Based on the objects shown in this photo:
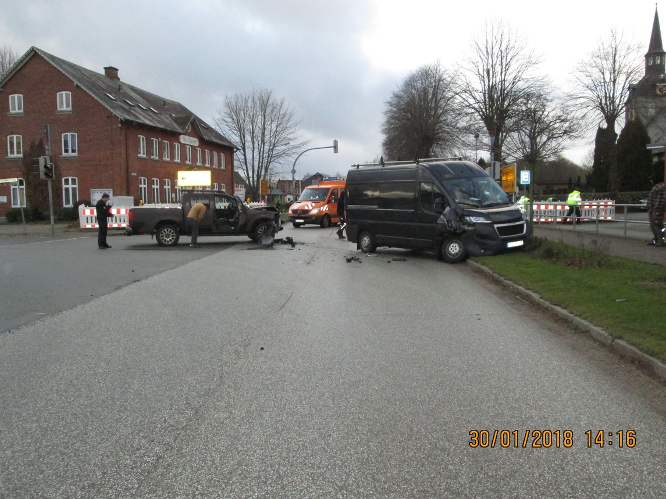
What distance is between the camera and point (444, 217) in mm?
14747

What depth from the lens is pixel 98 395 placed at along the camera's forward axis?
16.2ft

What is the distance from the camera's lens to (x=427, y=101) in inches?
2553

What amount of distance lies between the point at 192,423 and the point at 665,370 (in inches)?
162

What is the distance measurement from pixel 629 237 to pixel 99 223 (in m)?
16.9

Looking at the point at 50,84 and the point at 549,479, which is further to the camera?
the point at 50,84

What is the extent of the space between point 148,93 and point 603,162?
46.0 m

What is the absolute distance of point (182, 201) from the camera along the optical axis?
65.4ft

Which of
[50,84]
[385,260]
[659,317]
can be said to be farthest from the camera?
[50,84]

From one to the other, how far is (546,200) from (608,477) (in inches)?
2011

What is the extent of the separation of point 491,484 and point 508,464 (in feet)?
1.03

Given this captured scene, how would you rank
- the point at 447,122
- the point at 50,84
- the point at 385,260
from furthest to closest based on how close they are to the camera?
the point at 447,122, the point at 50,84, the point at 385,260

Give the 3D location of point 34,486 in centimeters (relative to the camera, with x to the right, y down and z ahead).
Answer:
(-172, 137, 338)

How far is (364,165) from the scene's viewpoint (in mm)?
18036

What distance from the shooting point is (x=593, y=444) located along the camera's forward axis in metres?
3.91

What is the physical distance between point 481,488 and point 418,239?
12632 millimetres

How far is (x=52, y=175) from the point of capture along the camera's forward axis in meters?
26.2

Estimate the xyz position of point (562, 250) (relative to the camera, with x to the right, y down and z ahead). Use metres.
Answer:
(5.38, 0.01, 13.81)

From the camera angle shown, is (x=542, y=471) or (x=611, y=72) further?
(x=611, y=72)

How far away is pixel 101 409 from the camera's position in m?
4.63

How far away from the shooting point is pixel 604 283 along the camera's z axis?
953 cm

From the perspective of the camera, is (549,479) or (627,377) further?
(627,377)

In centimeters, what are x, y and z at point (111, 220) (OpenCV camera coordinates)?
(-1110, -146, 2950)
